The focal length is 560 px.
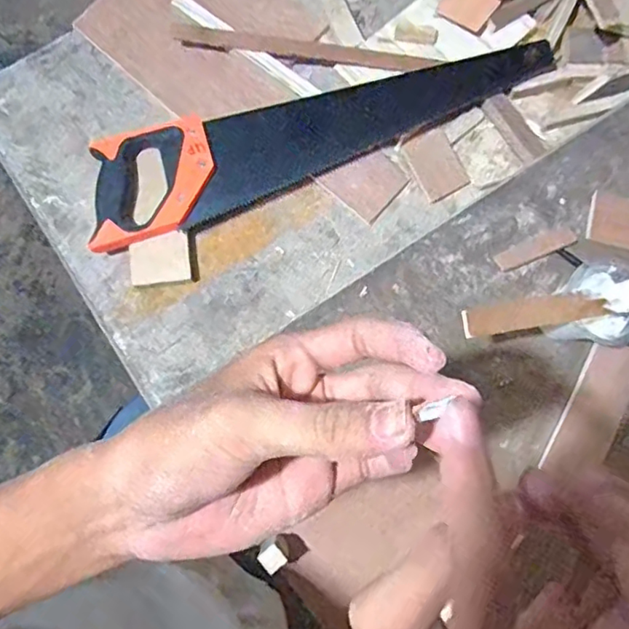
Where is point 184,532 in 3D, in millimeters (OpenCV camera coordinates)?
(-52, 87, 222)

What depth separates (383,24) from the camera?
2.110 ft

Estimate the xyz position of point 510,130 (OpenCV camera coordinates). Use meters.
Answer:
(0.223, -0.209, 0.633)

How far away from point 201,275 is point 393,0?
1.275 ft

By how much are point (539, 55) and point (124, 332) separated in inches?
21.87

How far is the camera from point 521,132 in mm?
634

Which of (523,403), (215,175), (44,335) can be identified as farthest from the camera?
(44,335)

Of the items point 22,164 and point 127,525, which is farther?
point 22,164

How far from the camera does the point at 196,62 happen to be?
2.070 feet

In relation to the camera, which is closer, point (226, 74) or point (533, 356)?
point (533, 356)

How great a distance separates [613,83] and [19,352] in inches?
53.52

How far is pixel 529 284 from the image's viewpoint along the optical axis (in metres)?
0.55

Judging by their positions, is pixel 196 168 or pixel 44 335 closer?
pixel 196 168

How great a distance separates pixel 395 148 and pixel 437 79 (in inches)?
3.58

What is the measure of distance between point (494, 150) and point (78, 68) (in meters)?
0.48

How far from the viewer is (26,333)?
4.583ft

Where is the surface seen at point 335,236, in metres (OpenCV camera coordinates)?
(0.024, -0.085, 0.613)

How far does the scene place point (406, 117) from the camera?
62.0 cm

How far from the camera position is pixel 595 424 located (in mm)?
524

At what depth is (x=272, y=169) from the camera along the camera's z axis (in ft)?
1.97

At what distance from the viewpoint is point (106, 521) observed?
22.3cm

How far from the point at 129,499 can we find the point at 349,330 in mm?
109

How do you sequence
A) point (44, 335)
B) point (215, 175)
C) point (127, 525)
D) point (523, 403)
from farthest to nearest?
point (44, 335) → point (215, 175) → point (523, 403) → point (127, 525)
